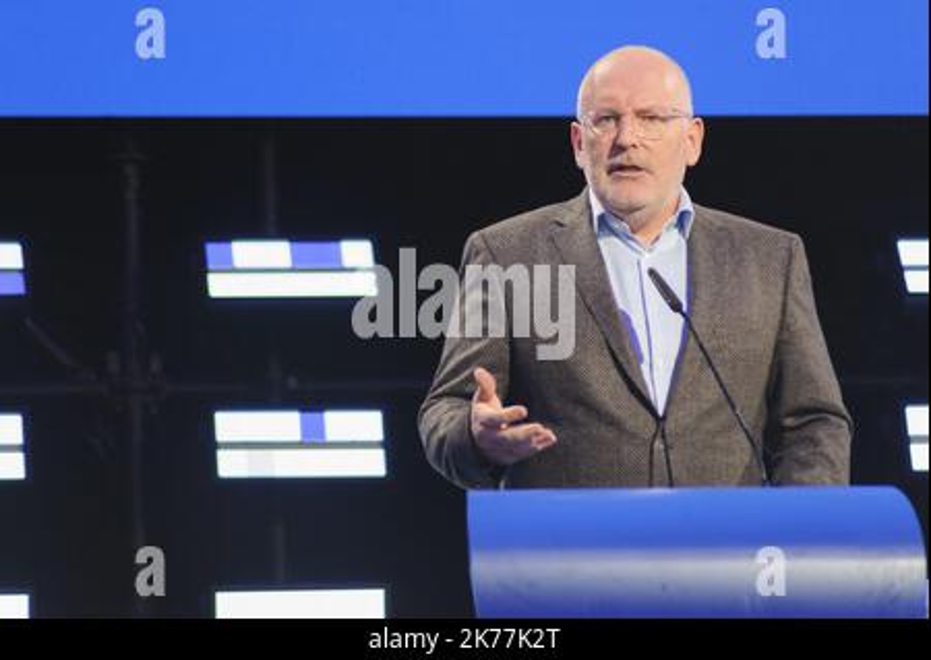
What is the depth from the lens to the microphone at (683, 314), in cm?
468.2
